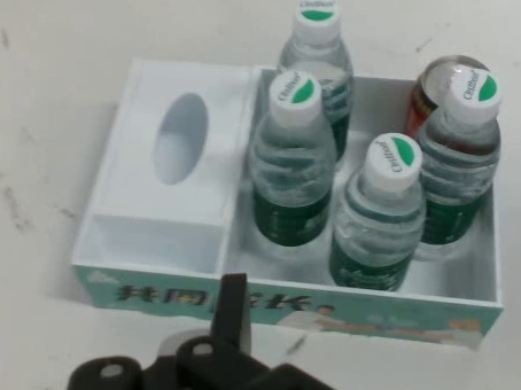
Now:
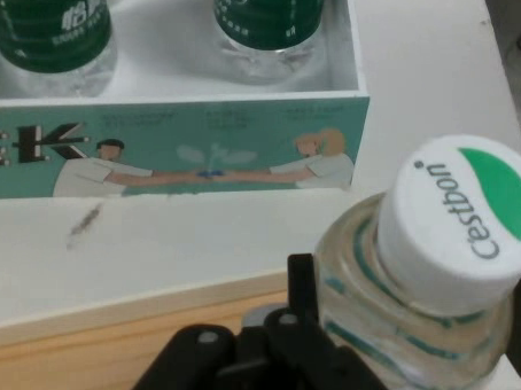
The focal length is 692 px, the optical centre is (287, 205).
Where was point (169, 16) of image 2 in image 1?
hidden
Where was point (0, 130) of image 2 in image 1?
[264, 293]
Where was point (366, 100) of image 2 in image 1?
[501, 309]
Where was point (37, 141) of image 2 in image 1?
[282, 300]
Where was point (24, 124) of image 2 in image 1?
[280, 293]
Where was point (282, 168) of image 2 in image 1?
[433, 332]
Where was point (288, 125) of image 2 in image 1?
[444, 313]
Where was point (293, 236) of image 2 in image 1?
[434, 379]
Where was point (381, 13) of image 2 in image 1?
[513, 212]
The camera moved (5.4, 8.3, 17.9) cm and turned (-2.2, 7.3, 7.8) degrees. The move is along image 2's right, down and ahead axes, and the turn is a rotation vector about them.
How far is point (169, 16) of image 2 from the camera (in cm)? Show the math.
In image 1: hidden, so can't triangulate
Estimated depth ≈ 42.0 cm
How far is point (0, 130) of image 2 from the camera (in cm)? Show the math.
In image 1: (264, 293)
Lens distortion: small
With the camera's turn undone = (264, 293) rotated by (2.2, -7.3, -7.8) degrees = (186, 275)
Shift in x = 186 − 0 = 186 px
Pixels from centre = 186 − 287 = -101 px
Depth = (focal length × move right − pixels from centre × move ahead) ÷ shift = (692 × 5.4 − (-101) × 17.9) ÷ 186 = (3736.8 − (-1807.9)) ÷ 186 = 5544.7 ÷ 186 = 29.8 cm
